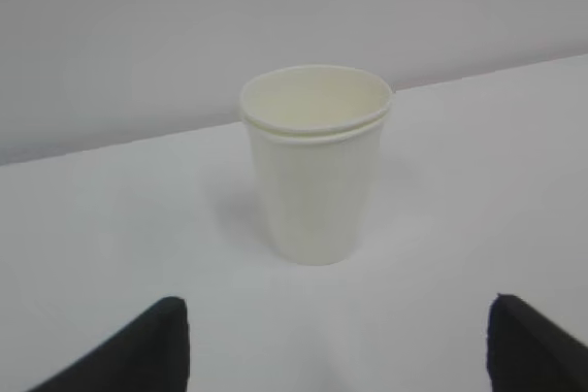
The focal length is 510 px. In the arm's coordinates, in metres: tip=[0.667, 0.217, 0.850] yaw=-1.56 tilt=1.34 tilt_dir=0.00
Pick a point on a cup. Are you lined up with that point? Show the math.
Cup: at (316, 163)
Going straight down, the gripper lands: below the picture
Gap right in the picture ~ -0.009 m
Gap up in the picture ~ 0.113 m
Picture right, in the arm's axes = (cos(yaw), sin(yaw)) = (cos(-1.56), sin(-1.56)) = (0.011, -1.000)
Picture up, in the arm's axes = (-sin(yaw), cos(yaw)) = (1.000, 0.011)
Move = gap right * picture right + gap up * picture up = -0.009 * (0.011, -1.000) + 0.113 * (1.000, 0.011) = (0.113, 0.010) m
New position = tip + move = (0.667, 0.217) + (0.113, 0.010) = (0.780, 0.227) m
Length of the move = sqrt(0.113**2 + 0.010**2) = 0.113 m
Lined up (within 0.02 m)? 0.113 >= 0.02, so no
